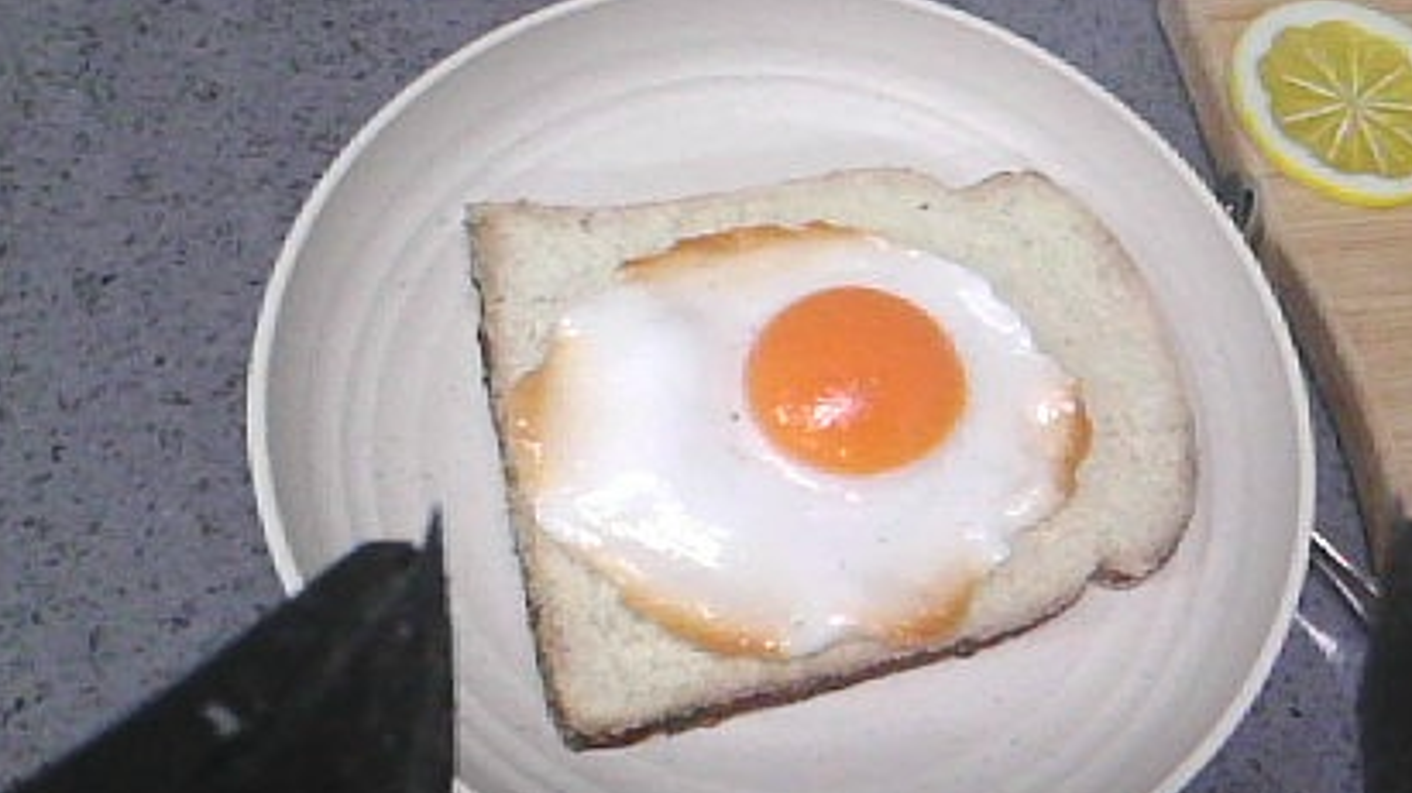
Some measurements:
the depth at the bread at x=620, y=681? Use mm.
286mm
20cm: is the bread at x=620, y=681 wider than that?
No
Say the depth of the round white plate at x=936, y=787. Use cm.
30cm
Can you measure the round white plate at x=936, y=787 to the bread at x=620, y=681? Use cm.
6cm
